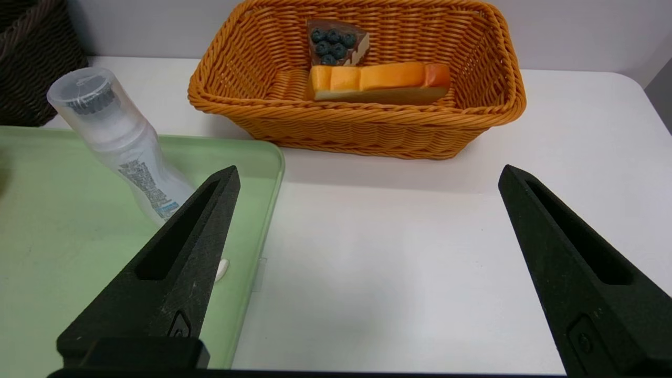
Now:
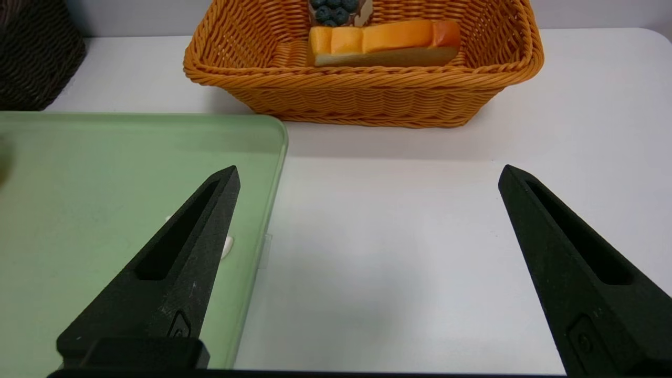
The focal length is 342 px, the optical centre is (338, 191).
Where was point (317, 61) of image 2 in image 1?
[316, 96]
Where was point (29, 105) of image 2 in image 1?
[30, 120]
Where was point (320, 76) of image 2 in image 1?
[319, 110]
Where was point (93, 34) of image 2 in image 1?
[97, 53]
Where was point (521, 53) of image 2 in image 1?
[505, 96]
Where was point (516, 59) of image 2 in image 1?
[501, 101]
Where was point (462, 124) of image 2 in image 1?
[451, 157]
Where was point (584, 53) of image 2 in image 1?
[564, 94]
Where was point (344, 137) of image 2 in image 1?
[338, 165]
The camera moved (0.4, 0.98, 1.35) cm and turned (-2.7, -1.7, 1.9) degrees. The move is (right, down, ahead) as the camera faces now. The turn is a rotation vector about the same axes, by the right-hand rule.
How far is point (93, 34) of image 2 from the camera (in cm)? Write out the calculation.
Match in image 1: (97, 53)
Lens distortion: small
With the camera's turn undone = (97, 53) rotated by (2.7, 1.7, -1.9) degrees = (103, 45)
Shift in y = 45 - 34 = 11 px
Pixels from centre = 45 - 191 = -146 px
Depth = (focal length · move down - pixels from centre · move ahead) / shift = (342 · 0.98 - (-146) · 1.35) / 11 = (335.16 - (-197.1)) / 11 = 532.26 / 11 = 48.4 cm
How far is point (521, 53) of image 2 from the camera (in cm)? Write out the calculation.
Match in image 1: (505, 96)
Lens distortion: small
With the camera's turn undone = (505, 96) rotated by (2.7, 1.7, -1.9) degrees = (517, 71)
Shift in y = 71 - 53 = 18 px
Pixels from centre = 71 - 191 = -120 px
Depth = (focal length · move down - pixels from centre · move ahead) / shift = (342 · 0.98 - (-120) · 1.35) / 18 = (335.16 - (-162)) / 18 = 497.16 / 18 = 27.6 cm
